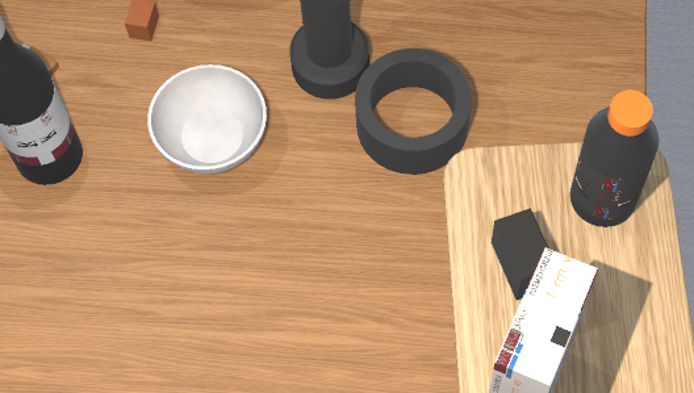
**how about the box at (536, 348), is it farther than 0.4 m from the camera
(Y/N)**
Y.

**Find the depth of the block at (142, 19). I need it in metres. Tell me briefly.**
Approximately 1.298 m.

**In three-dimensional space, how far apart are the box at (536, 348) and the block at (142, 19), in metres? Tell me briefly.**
0.578 m

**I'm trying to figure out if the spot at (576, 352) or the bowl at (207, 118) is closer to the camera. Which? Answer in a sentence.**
The closer one is the spot at (576, 352).

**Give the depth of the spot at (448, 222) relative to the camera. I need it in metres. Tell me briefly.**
Estimated at 1.111 m.

